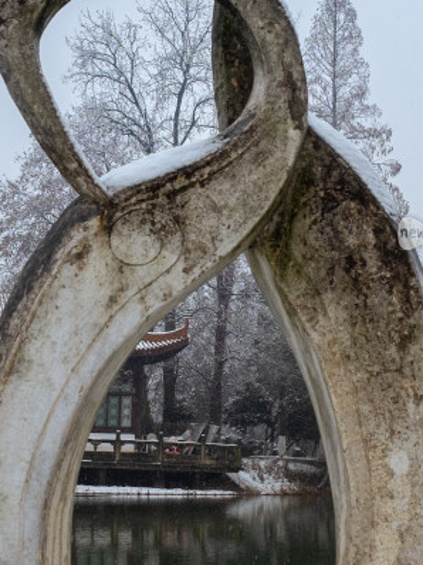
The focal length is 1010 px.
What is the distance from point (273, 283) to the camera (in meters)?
3.14

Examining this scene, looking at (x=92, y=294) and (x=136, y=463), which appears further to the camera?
(x=136, y=463)

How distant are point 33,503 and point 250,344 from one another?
2223cm

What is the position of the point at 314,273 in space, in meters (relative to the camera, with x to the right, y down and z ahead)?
(0.31, -0.03, 3.07)

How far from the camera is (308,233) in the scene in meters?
3.09

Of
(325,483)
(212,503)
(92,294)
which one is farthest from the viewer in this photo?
(325,483)

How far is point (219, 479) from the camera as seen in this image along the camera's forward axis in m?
22.0

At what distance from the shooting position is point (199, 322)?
25.6 m

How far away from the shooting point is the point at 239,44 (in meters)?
3.29

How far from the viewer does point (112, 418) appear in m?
23.7

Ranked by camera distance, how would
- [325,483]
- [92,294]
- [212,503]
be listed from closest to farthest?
[92,294], [212,503], [325,483]

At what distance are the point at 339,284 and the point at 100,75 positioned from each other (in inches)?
914

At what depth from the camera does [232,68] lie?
10.8 feet

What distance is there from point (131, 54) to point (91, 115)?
1.88 m

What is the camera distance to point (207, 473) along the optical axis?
2187 cm

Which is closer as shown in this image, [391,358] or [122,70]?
[391,358]

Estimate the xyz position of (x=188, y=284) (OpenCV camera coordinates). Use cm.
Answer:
(-7, 1, 303)

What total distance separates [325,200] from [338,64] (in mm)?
23930

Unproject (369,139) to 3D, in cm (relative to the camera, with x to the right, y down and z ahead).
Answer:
(408, -368, 2585)

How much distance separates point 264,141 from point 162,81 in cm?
2275

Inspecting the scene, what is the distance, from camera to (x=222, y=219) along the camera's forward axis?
9.88 ft

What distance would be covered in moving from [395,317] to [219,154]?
0.72 metres

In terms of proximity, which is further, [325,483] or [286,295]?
[325,483]
